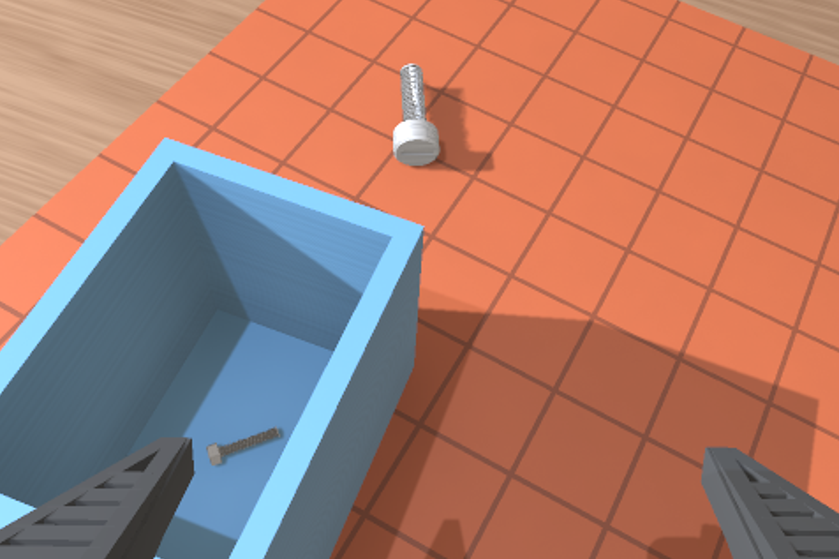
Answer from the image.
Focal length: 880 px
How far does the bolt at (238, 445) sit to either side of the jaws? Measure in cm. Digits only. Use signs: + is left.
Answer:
7.1
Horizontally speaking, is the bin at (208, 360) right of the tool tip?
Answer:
No
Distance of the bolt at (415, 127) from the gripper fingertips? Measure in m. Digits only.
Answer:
0.242
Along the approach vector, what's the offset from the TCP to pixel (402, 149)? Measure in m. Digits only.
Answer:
0.241
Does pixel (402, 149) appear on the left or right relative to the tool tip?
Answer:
left
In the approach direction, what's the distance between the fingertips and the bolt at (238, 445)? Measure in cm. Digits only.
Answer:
14.1
